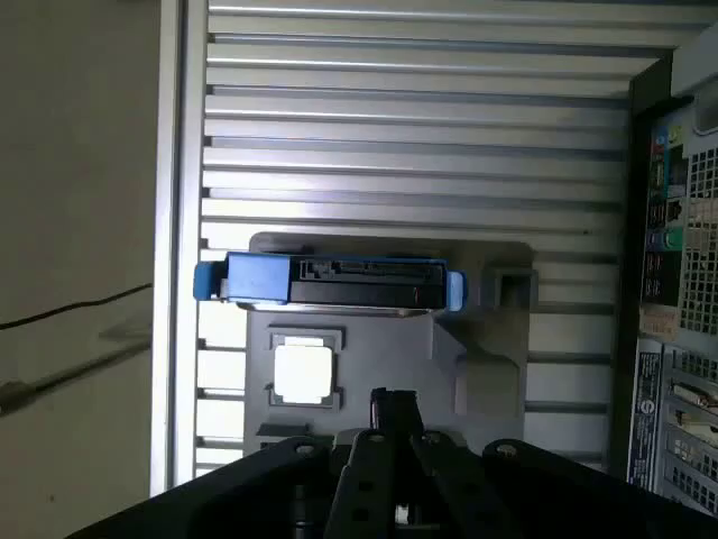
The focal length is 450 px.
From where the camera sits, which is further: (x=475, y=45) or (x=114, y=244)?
(x=114, y=244)

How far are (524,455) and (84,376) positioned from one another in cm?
135.9

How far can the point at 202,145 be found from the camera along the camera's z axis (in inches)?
13.62

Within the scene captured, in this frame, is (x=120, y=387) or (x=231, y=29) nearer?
(x=231, y=29)

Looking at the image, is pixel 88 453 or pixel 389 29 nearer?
pixel 389 29

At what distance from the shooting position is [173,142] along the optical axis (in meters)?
0.344

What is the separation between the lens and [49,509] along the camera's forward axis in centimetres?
121.7

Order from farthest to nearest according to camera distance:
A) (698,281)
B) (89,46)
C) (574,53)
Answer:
(89,46) > (574,53) > (698,281)

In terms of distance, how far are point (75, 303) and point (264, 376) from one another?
1077 millimetres

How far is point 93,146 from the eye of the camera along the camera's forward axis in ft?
3.833

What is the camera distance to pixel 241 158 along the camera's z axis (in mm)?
344

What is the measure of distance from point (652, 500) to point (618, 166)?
321 mm

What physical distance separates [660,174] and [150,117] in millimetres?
1198

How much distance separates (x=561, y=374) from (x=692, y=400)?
8.5cm

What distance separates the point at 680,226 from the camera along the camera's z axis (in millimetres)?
281

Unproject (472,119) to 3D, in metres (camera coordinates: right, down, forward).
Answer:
(0.087, -0.119, 0.337)

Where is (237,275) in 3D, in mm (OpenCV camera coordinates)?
(-51, 0, 188)

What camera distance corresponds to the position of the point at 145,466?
1.212 meters

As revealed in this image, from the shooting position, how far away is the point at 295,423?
339mm

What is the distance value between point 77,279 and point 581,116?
125.1 cm

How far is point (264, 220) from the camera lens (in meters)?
0.344

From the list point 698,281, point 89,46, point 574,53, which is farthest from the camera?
point 89,46

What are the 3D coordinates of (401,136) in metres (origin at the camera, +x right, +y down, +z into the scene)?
(0.033, -0.106, 0.339)
